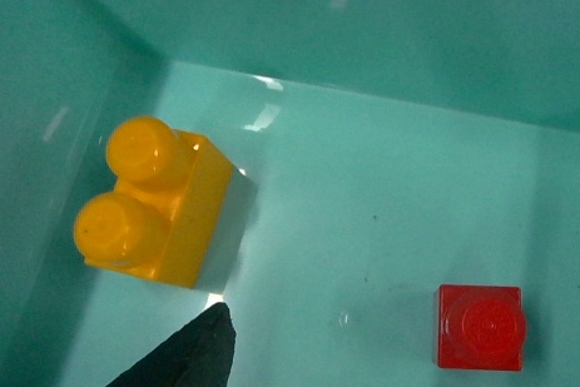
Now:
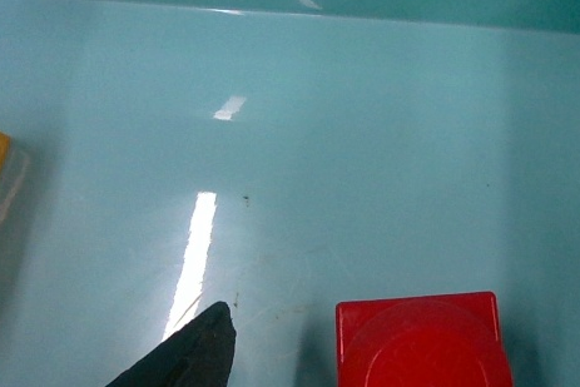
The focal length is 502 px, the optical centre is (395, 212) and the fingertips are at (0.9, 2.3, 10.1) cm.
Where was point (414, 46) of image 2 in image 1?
[482, 131]
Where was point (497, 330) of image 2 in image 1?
[521, 306]
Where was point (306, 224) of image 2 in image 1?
[409, 237]
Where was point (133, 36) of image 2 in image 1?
[307, 109]
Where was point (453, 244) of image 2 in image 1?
[495, 258]
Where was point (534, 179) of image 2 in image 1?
[547, 224]
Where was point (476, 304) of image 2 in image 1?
[511, 292]
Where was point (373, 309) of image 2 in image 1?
[462, 289]
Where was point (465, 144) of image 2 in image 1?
[507, 197]
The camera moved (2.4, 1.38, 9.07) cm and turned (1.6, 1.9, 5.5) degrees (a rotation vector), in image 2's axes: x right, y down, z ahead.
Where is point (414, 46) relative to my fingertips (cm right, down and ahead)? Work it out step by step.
In image 1: (482, 131)
Lens distortion: small
Corrected for the turn = (482, 131) rotated by (-1.6, -1.9, -5.5) degrees = (457, 139)
Parallax in y = 139 − 46 = 93 px
Pixels from centre = 139 − 212 = -73 px
Depth = (focal length × move down − pixels from centre × move ahead) ÷ parallax = (502 × 1.38 − (-73) × 9.07) ÷ 93 = (692.76 − (-662.11)) ÷ 93 = 1354.87 ÷ 93 = 14.6 cm
Right of the camera = (x − centre x) × depth ÷ focal length = (414 − 395) × 14.6 ÷ 502 = 0.6 cm
Down from the camera = (y − centre y) × depth ÷ focal length = (46 − 212) × 14.6 ÷ 502 = -4.8 cm
Offset = (right, down, depth) − fingertips = (0.6, -4.8, 14.6) − (0.9, 2.3, 10.1) = (-0.3, -7.1, 4.5) cm
Would the fingertips close on that exact spot? no
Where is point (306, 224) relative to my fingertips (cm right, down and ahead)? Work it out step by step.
In image 1: (409, 237)
Lens distortion: small
Corrected for the turn = (409, 237) rotated by (-1.6, -1.9, -5.5) degrees = (395, 250)
Parallax in x = 395 − 306 = 89 px
Pixels from centre = 395 − 395 = 0 px
Depth = (focal length × move right − pixels from centre × move ahead) ÷ parallax = (502 × 2.4 − 0 × 9.07) ÷ 89 = (1204.8 − 0) ÷ 89 = 1204.8 ÷ 89 = 13.5 cm
Right of the camera = (x − centre x) × depth ÷ focal length = (306 − 395) × 13.5 ÷ 502 = -2.4 cm
Down from the camera = (y − centre y) × depth ÷ focal length = (224 − 212) × 13.5 ÷ 502 = 0.3 cm
Offset = (right, down, depth) − fingertips = (-2.4, 0.3, 13.5) − (0.9, 2.3, 10.1) = (-3.3, -2.0, 3.4) cm
Would the fingertips close on that exact spot? no
